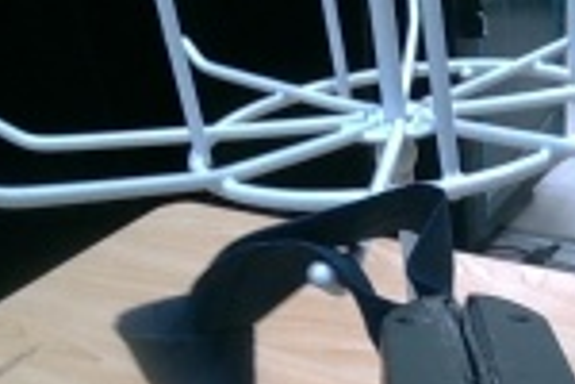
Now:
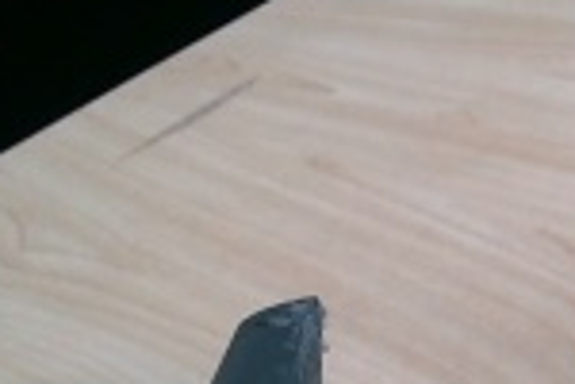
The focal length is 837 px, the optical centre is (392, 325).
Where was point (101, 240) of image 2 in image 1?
out of view
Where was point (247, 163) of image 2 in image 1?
out of view
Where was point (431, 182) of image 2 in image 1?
out of view
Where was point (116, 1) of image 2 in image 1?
out of view
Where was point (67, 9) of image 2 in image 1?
out of view
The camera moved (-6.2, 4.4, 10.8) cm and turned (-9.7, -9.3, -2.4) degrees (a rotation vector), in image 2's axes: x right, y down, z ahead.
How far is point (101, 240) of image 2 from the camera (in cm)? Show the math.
Match in image 1: out of view, so can't triangulate
Depth ≈ 34.5 cm
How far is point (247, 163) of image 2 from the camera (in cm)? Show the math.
Match in image 1: out of view, so can't triangulate
Depth ≈ 37.1 cm
